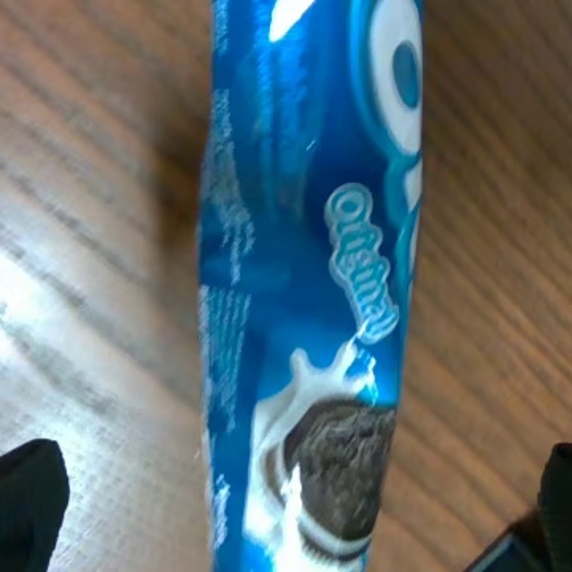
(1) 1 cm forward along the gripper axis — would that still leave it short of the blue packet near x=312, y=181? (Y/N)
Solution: Y
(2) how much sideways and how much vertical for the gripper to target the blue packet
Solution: It needs 0.3 cm to the right and 4.7 cm up.
